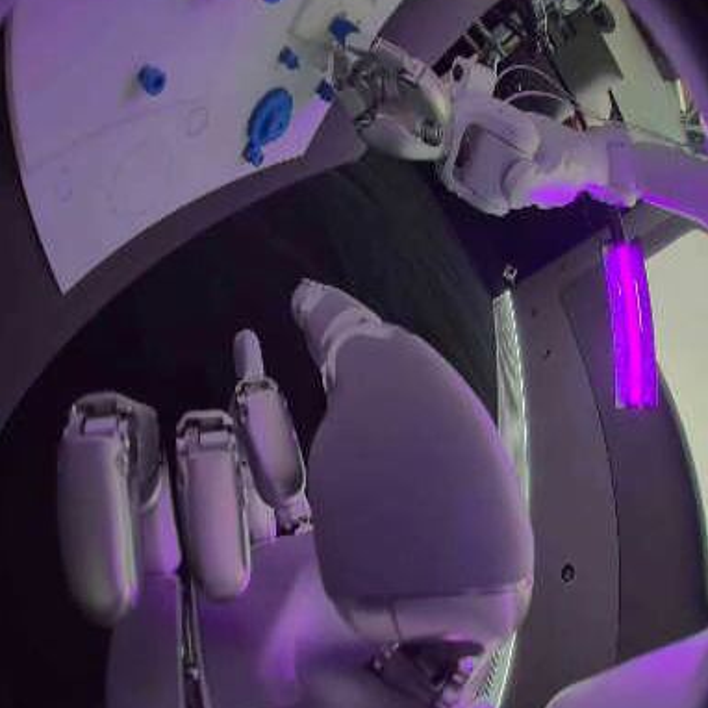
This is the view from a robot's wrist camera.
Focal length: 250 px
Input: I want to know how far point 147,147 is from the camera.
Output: About 125 mm from the camera.
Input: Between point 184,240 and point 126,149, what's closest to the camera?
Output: Pretty sure it's point 126,149.
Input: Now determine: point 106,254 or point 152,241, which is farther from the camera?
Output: My answer is point 152,241.
